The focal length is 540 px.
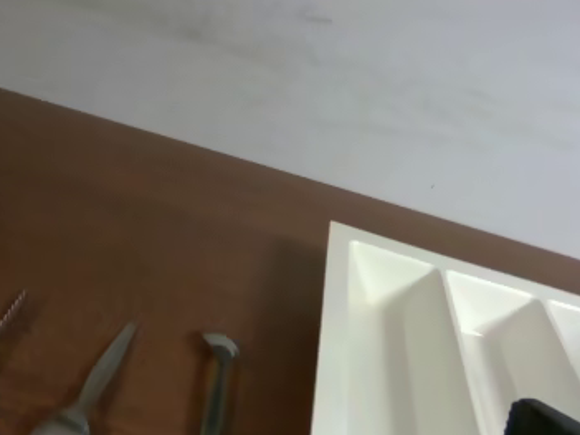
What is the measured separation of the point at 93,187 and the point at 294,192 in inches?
8.40

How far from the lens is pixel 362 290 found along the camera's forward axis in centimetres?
43.4

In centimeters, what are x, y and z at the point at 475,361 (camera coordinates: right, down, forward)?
(14.1, 11.1, 41.6)

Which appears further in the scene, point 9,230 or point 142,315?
point 9,230

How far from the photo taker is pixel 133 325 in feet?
1.132

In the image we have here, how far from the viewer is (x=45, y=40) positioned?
0.583m

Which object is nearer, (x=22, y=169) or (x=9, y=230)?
(x=9, y=230)

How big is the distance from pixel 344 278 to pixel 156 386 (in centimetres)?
14.7

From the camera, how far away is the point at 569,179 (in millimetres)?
606

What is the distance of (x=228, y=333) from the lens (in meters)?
0.366

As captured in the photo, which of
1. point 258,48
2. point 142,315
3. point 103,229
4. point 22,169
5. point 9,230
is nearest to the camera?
point 142,315

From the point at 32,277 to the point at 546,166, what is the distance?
20.66 inches

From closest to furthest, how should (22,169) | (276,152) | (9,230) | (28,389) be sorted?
(28,389), (9,230), (22,169), (276,152)

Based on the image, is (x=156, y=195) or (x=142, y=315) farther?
(x=156, y=195)

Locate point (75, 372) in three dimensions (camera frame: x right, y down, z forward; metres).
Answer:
(-0.124, 0.090, 0.299)

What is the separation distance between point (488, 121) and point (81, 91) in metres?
0.449

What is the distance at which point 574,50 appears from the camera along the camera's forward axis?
549 mm

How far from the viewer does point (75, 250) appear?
395 millimetres

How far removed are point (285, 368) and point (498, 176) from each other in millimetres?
378

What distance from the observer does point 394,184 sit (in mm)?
625

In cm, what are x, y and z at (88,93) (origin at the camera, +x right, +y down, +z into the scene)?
(-23.1, -14.2, 60.5)

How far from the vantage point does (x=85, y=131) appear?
0.572 metres

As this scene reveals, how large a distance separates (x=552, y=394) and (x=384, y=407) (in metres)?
0.117
